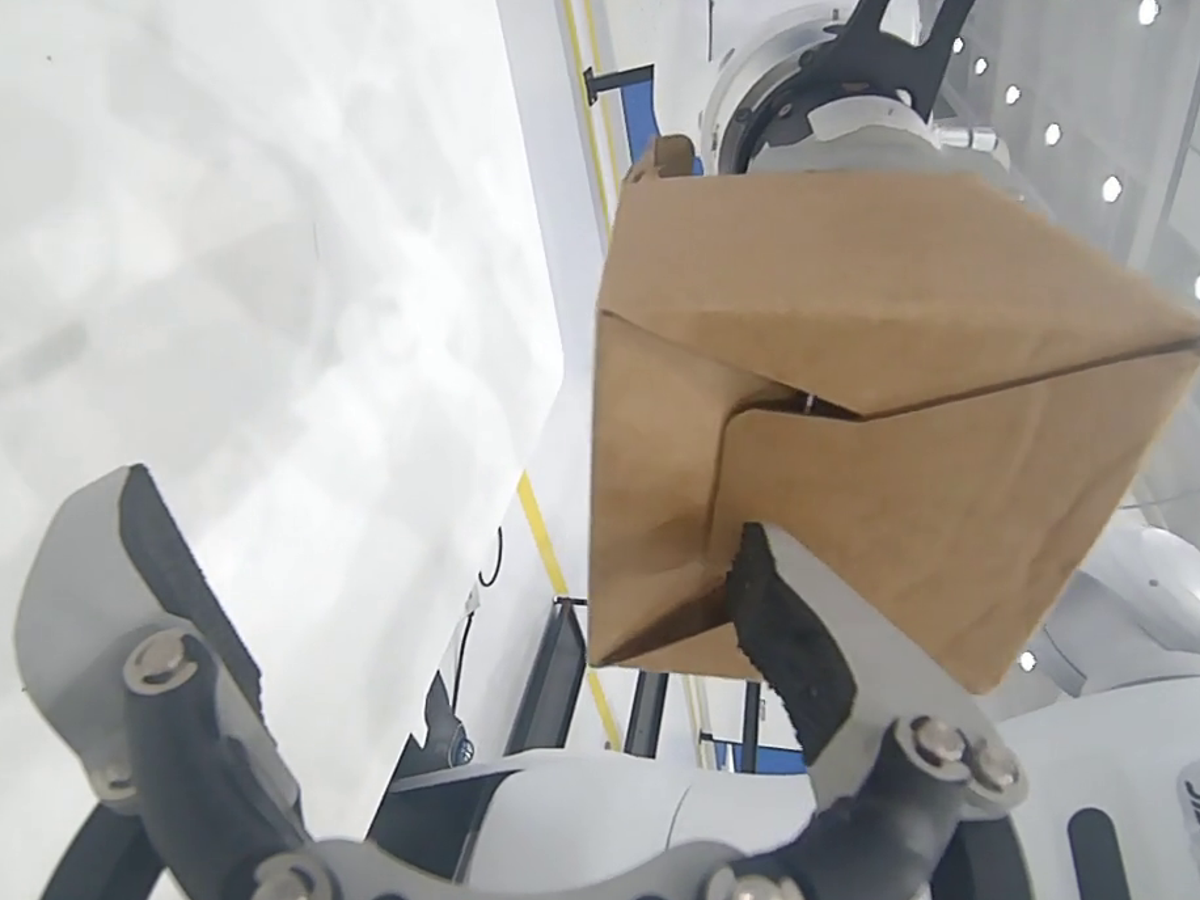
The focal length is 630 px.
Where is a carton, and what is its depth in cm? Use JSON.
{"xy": [853, 435], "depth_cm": 9.6}
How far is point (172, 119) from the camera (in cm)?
24.3
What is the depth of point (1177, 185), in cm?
378.5
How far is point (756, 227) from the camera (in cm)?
11.5
